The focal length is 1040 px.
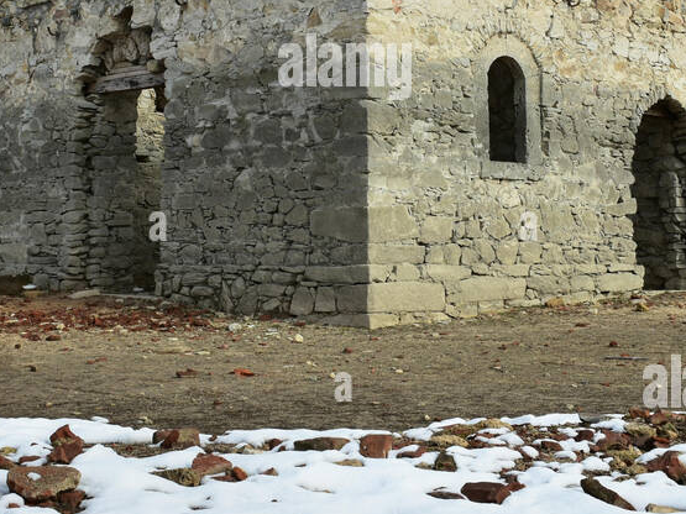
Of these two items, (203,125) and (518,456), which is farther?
(203,125)

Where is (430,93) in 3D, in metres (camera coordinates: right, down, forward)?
(0.95, -1.78, 11.21)

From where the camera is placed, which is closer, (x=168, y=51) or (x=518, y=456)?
(x=518, y=456)

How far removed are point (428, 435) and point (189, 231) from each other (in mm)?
7651

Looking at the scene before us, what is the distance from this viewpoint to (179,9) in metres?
12.5

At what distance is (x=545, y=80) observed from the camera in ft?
40.8

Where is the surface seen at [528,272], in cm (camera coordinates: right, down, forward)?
(216, 17, 1227)

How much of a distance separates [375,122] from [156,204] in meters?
5.45

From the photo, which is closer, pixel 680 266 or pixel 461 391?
pixel 461 391

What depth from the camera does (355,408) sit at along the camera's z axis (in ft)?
21.0

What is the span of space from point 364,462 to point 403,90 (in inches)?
273

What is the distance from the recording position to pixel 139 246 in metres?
14.8

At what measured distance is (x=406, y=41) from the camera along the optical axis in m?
10.9

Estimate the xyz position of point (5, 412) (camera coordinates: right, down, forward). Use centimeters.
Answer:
(-201, 91, 636)

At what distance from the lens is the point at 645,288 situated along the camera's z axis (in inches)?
584

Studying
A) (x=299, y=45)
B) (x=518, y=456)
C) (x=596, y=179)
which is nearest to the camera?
(x=518, y=456)

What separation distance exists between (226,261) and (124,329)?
146 centimetres

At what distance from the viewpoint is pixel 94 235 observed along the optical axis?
571 inches

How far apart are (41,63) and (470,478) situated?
1211 centimetres

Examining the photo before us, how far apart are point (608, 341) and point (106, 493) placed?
6538 millimetres

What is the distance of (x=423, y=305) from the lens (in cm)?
1109

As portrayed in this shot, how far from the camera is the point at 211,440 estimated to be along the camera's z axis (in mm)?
5129

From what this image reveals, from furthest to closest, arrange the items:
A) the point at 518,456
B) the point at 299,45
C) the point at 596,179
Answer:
the point at 596,179 → the point at 299,45 → the point at 518,456
